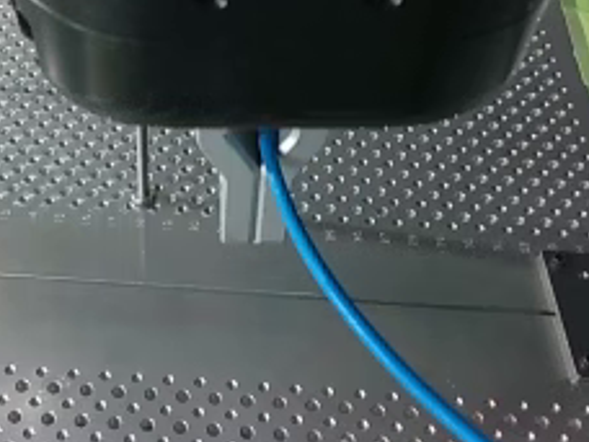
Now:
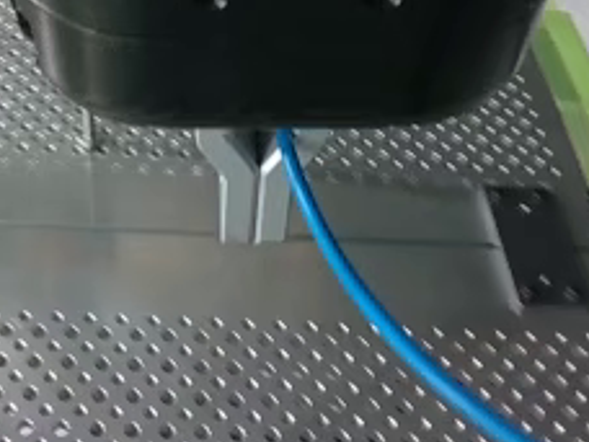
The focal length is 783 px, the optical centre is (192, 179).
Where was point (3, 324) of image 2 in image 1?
[52, 381]
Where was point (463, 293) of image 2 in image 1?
[520, 364]
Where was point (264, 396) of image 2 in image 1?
out of view
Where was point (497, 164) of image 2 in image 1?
[557, 228]
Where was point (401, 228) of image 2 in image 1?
[455, 293]
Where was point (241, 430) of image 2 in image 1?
out of view
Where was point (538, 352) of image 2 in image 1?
out of view
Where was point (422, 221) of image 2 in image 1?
[477, 286]
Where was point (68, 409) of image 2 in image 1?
out of view
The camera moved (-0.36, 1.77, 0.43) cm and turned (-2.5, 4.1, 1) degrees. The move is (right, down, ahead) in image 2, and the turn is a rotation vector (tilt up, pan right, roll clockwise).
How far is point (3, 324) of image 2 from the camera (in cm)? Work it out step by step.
Match in image 1: (52, 381)
Lens distortion: small
Corrected for the turn = (52, 381) rotated by (2.5, -4.1, -1) degrees = (-2, 351)
Shift in y = 351 - 324 = 27 px
Pixels from centre = 351 - 179 = 172 px
Depth = (focal length * move down - pixels from centre * move ahead) / shift = (783 * 1.77 - 172 * 0.43) / 27 = (1385.91 - 73.96) / 27 = 1311.95 / 27 = 48.6 cm
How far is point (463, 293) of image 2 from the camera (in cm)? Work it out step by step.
Match in image 1: (520, 364)
Lens distortion: small
Corrected for the turn = (520, 364) rotated by (2.5, -4.1, -1) degrees = (456, 319)
Shift in y = 319 - 293 = 26 px
Pixels from centre = 319 - 179 = 140 px
Depth = (focal length * move down - pixels from centre * move ahead) / shift = (783 * 1.77 - 140 * 0.43) / 26 = (1385.91 - 60.2) / 26 = 1325.71 / 26 = 51.0 cm
